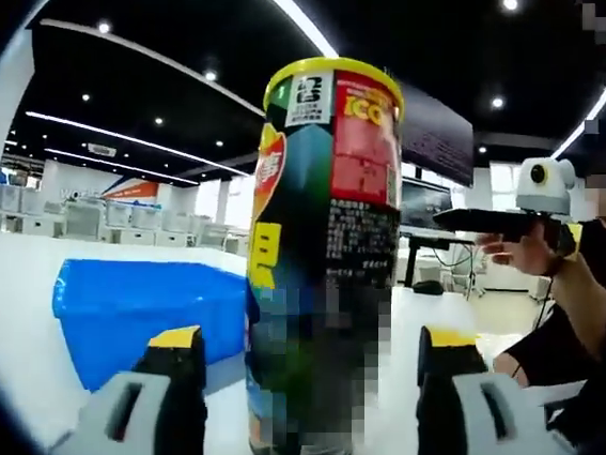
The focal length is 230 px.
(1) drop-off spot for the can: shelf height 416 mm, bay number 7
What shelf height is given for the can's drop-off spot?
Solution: The shelf height given is 416 mm.
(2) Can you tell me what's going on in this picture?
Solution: A tall dark can with a yellow lid stands between two gripper fingers on a white table, with a blue container beside it and a person's arm at the right in a bright office-like room.
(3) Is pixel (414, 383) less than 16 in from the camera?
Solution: Yes
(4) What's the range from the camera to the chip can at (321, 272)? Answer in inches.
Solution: 2.8 in
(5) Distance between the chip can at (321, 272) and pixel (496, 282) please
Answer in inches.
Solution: 187.0 in
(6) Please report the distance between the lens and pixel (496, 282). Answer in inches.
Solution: 116.7 in
